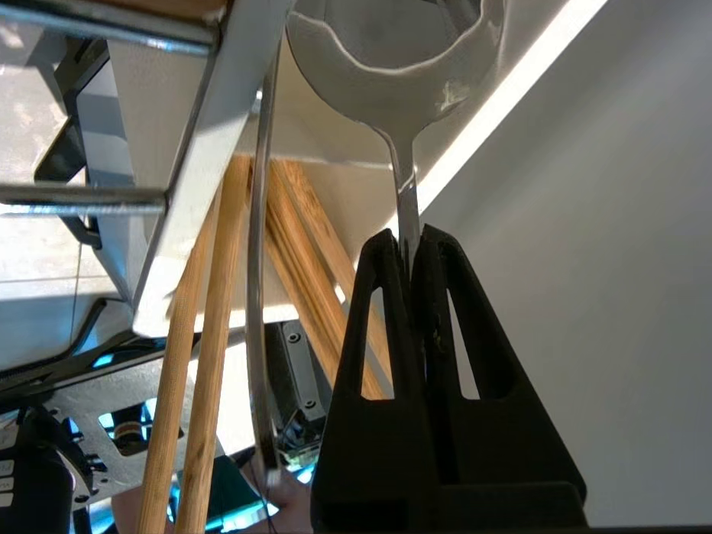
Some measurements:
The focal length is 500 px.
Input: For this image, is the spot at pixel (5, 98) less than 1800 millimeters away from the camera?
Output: yes
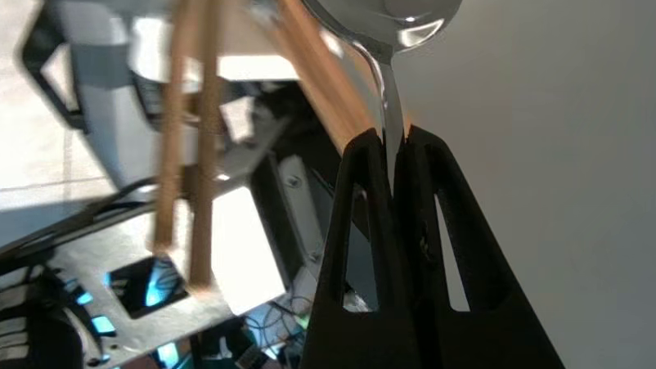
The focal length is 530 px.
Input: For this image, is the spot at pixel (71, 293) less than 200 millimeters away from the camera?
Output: no
